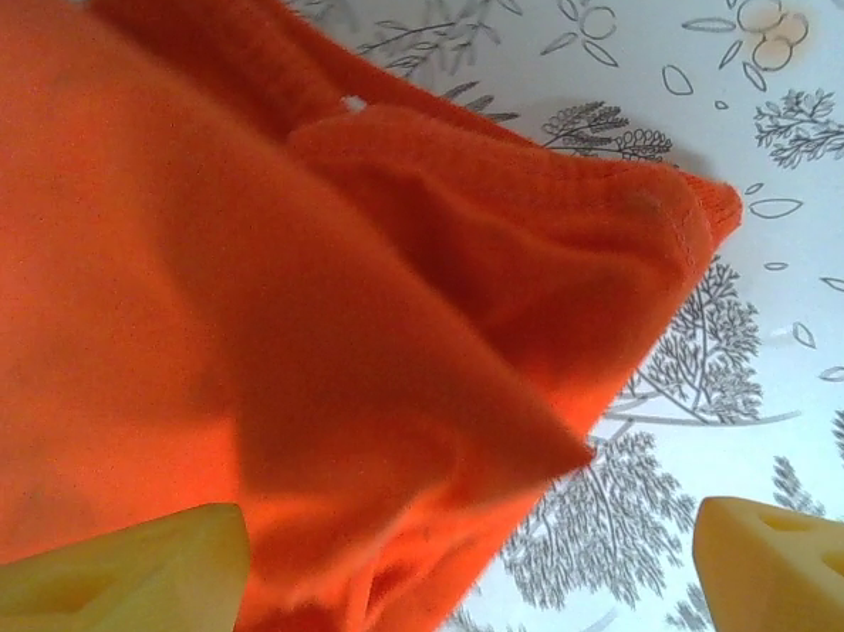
The displacement from the fingertips to the red-orange cloth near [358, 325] in the end-effector frame is 0.021 m to the left, 0.026 m up and 0.024 m forward.
